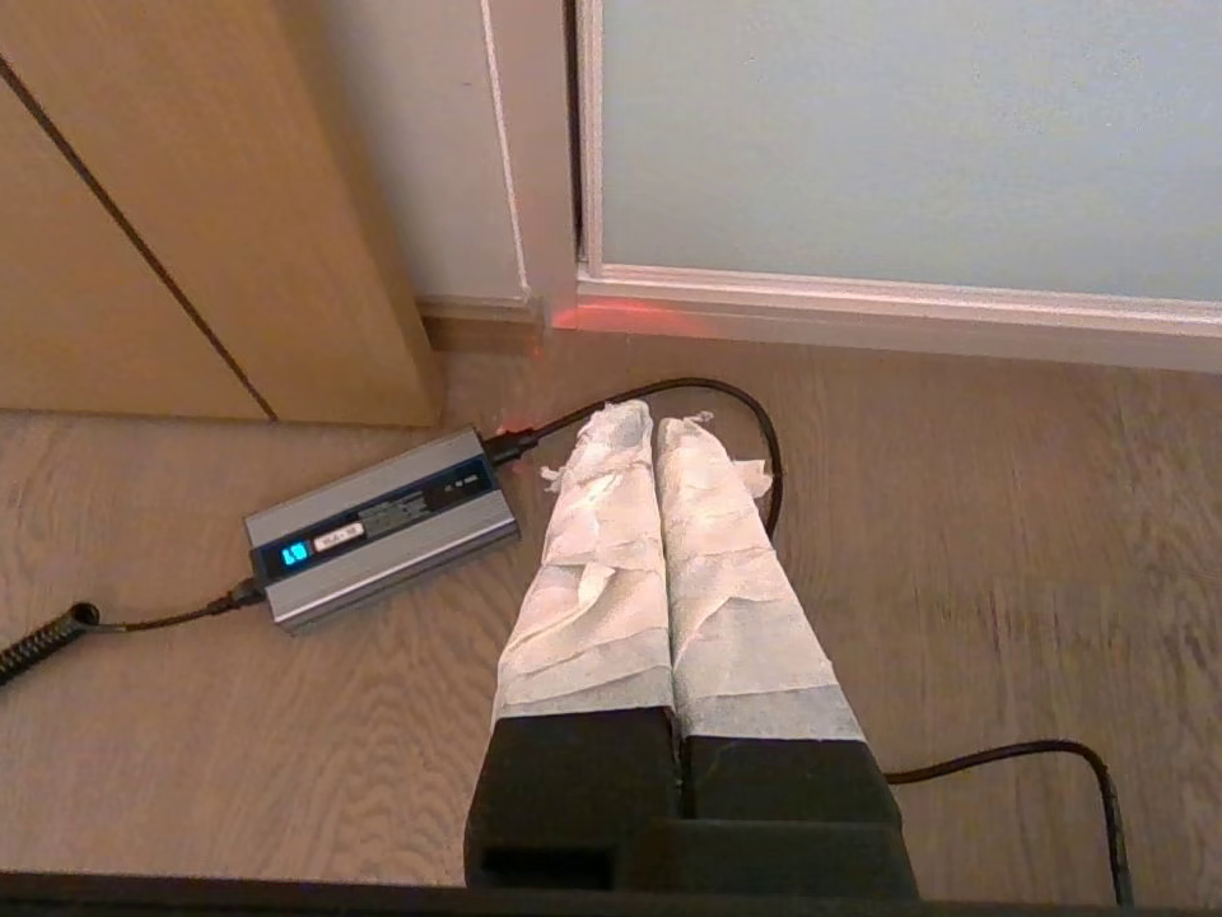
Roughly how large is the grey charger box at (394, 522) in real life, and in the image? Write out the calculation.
Real size ≈ 21.4 cm
Endpoints: (257, 579), (497, 481)
Apparent size = sqrt((497 - 257)^2 + (579 - 481)^2) = 259 px
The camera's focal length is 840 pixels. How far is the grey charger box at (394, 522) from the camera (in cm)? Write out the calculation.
Distance from the camera = focal length * real size / apparent size = 840 * 21.4 / 259 = 69.4 cm
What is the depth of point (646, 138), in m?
0.633
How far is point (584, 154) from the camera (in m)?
0.654
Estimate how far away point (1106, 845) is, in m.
0.640
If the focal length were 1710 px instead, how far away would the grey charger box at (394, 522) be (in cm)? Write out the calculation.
Distance from the camera = focal length * real size / apparent size = 1710 * 21.4 / 259 = 141.3 cm
